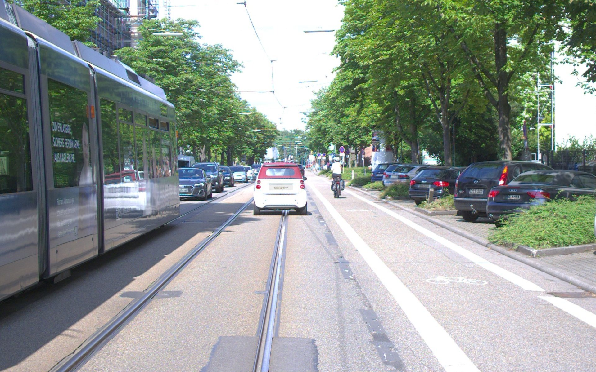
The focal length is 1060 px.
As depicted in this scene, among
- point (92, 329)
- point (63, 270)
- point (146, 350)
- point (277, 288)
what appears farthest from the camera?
point (277, 288)

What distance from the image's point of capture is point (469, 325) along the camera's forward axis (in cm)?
1030

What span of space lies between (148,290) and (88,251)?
106cm

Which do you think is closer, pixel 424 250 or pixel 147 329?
pixel 147 329

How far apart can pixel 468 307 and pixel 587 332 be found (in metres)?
1.84

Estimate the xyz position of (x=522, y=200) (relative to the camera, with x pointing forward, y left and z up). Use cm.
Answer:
(2333, -497, -39)

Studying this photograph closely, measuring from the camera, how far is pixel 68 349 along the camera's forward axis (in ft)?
28.8

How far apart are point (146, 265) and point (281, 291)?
3.84 metres

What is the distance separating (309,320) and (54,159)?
357 cm

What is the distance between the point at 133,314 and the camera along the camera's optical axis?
10.9 meters

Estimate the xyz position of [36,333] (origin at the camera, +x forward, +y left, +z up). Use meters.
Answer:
(9.59, 2.34, -1.36)

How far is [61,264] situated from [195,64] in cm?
6102

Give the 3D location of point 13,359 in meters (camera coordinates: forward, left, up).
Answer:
(8.41, 2.23, -1.40)

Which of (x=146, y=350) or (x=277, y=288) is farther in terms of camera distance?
(x=277, y=288)

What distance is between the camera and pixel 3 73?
32.9 feet

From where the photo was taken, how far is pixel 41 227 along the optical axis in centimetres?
1108

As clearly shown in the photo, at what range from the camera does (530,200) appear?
76.0ft

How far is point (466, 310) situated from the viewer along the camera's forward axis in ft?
37.4

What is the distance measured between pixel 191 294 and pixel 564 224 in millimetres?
9066

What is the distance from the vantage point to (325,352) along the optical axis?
28.6 ft

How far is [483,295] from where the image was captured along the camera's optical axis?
12.7m

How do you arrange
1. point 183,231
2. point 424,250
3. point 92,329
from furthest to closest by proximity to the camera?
point 183,231
point 424,250
point 92,329

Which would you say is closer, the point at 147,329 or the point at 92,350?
the point at 92,350
